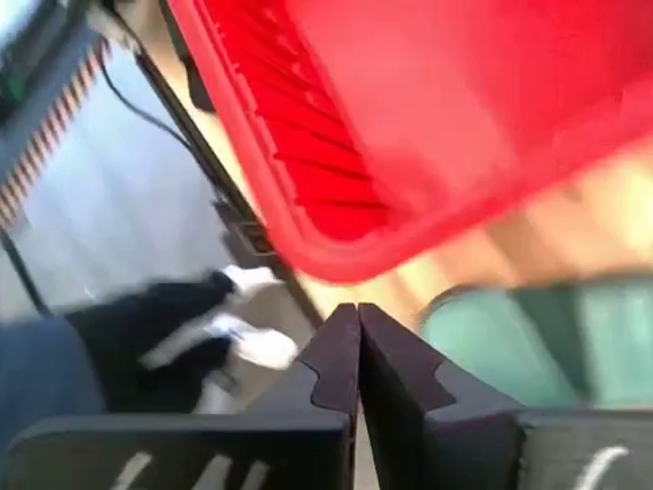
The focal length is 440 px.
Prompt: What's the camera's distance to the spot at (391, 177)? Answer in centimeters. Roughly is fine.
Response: about 44 cm

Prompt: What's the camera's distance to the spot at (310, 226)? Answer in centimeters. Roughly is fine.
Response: about 27 cm

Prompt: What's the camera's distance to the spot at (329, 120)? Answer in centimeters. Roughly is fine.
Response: about 41 cm

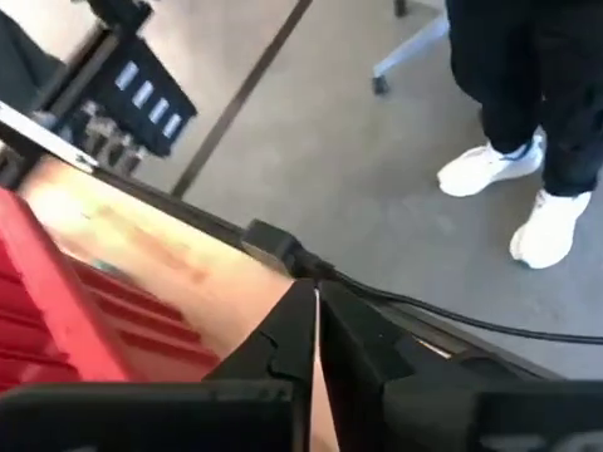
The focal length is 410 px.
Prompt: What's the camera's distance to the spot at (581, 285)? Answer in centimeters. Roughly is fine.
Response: about 96 cm

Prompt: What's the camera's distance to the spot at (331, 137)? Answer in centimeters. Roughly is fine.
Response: about 133 cm

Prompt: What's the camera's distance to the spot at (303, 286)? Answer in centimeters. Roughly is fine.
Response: about 10 cm

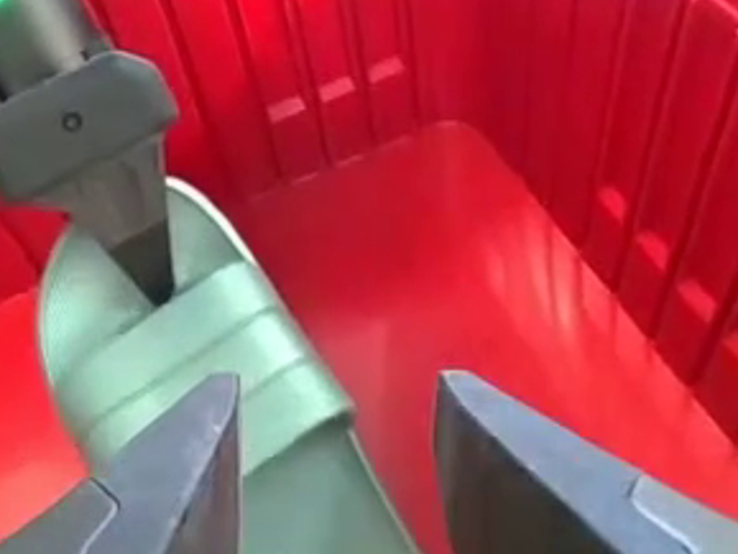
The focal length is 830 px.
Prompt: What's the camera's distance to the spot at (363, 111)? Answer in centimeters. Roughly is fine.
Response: about 36 cm

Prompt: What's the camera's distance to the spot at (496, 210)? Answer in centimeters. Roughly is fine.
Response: about 35 cm

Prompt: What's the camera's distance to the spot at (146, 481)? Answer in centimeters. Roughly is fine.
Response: about 7 cm

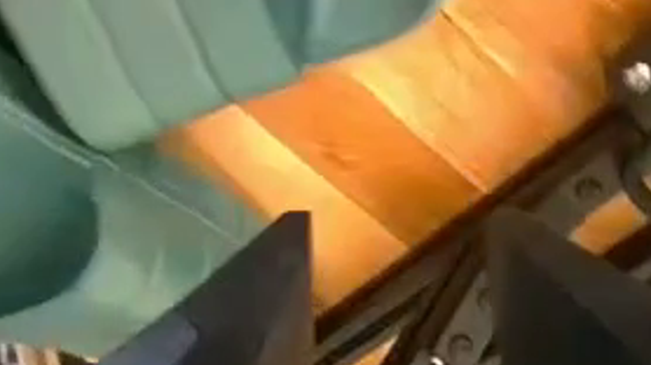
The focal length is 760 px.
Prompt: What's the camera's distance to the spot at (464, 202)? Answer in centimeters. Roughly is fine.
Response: about 32 cm

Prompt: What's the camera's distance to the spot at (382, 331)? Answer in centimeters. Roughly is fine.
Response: about 32 cm

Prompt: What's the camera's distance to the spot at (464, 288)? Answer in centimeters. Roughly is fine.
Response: about 30 cm

